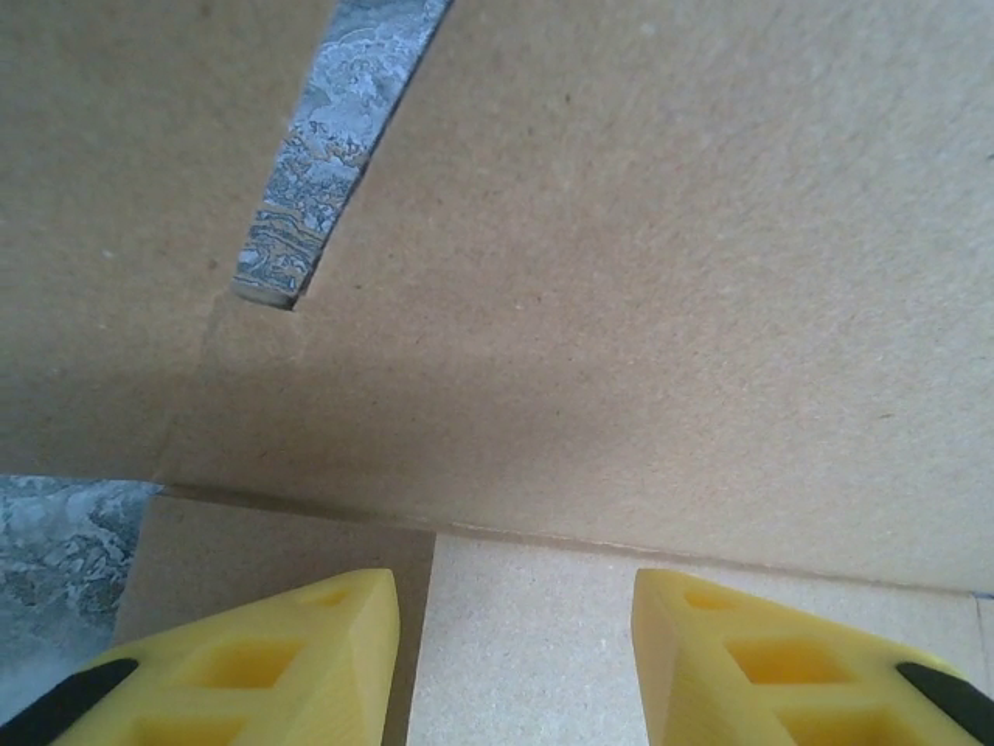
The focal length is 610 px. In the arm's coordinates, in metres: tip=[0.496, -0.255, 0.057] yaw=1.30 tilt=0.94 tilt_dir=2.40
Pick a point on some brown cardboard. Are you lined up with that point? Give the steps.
Brown cardboard: pixel (208, 558)
Spot straight below the gripper: (442, 602)
Offset right in the picture ≈ -0.042 m
Offset up in the picture ≈ 0.006 m
Picture right, in the arm's axes = (cos(yaw), sin(yaw)) = (cos(1.30), sin(1.30)) = (0.267, 0.964)
Picture up, in the arm's axes = (-sin(yaw), cos(yaw)) = (-0.964, 0.267)
Move = offset right * picture right + offset up * picture up = -0.042 * (0.267, 0.964) + 0.006 * (-0.964, 0.267) = (-0.017, -0.039) m
Target = tip + move = (0.496, -0.255) + (-0.017, -0.039) = (0.479, -0.294) m
Distance to move = sqrt((-0.017)^2 + (-0.039)^2) = 0.043 m
Lined up (within 0.02 m)? 0.043 >= 0.02, so no
